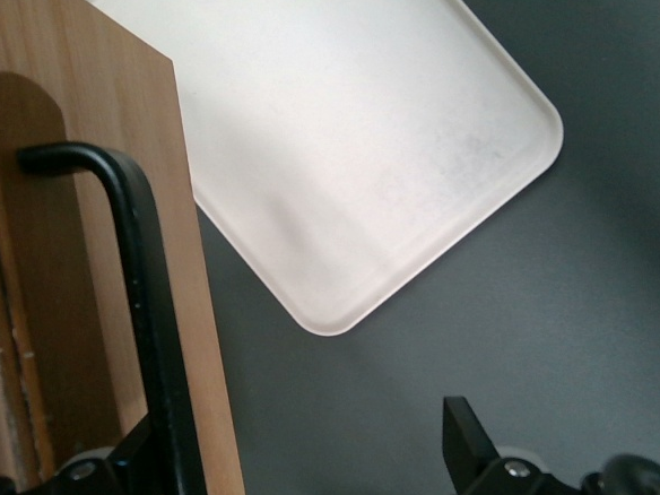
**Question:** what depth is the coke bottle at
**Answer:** I can't find the coke bottle in this picture.

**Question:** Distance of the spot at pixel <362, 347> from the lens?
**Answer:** About 0.385 meters

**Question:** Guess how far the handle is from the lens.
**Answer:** About 0.115 meters

